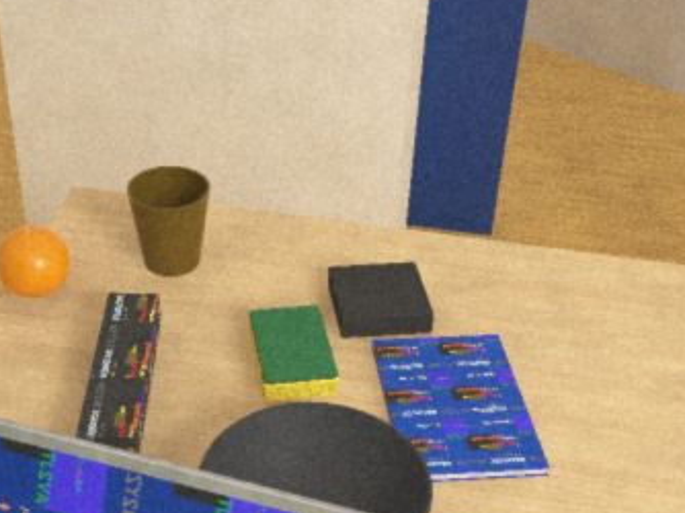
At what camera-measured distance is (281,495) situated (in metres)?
0.668

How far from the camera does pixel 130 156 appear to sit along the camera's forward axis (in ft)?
7.140

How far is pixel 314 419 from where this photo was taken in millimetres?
946

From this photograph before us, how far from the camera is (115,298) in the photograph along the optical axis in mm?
1070

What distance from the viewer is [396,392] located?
102.4 cm

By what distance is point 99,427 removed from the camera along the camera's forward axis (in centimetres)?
92.8

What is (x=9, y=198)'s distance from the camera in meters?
2.706
